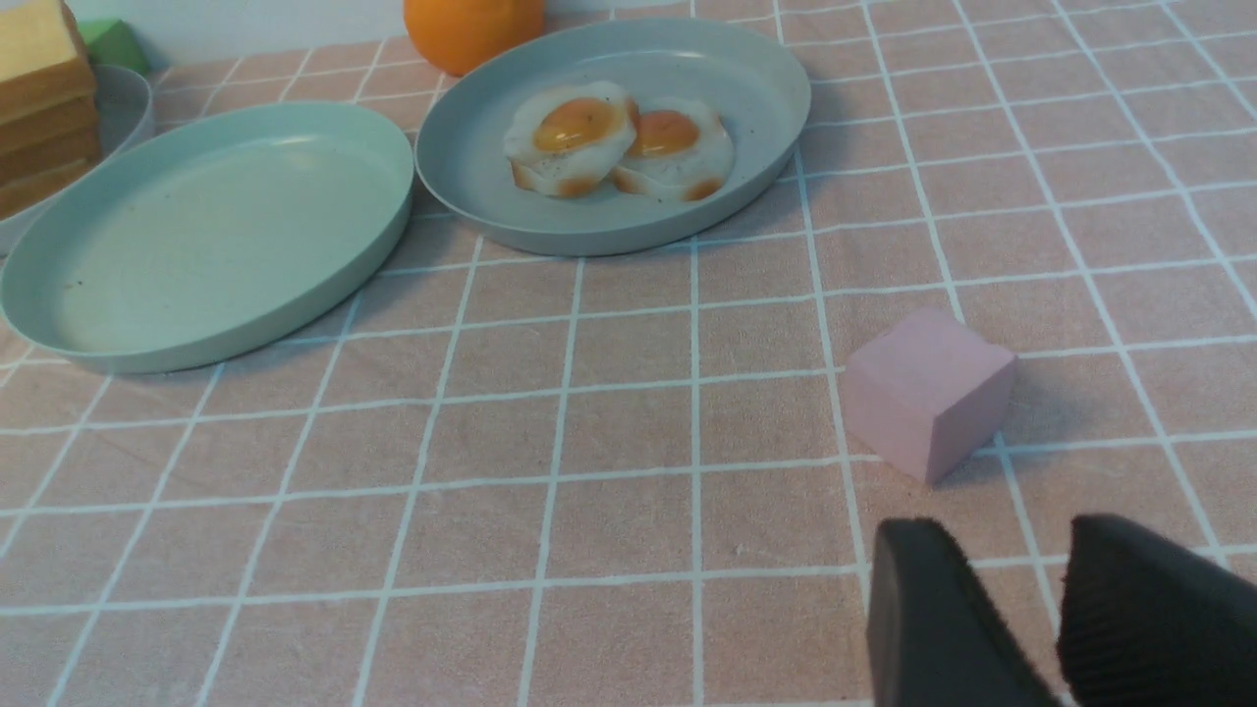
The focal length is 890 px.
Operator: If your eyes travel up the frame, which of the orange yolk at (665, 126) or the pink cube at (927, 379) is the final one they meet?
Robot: The orange yolk.
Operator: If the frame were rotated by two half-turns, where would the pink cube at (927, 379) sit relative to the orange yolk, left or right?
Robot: Right.
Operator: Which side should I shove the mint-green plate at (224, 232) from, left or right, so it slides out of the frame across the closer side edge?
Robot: Right.
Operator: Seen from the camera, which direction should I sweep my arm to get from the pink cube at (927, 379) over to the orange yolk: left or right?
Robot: Left.
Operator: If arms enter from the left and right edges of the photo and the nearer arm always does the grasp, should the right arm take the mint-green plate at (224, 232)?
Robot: No.
